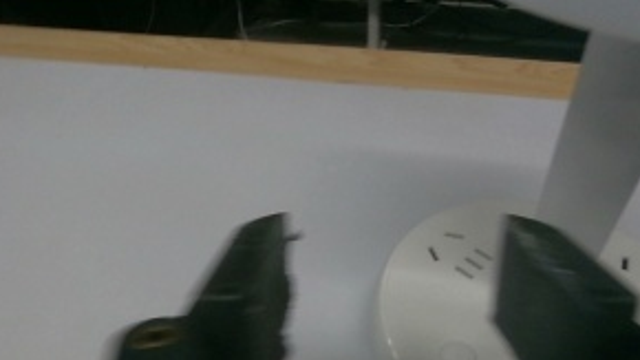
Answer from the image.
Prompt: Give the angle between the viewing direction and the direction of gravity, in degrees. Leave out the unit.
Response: 50

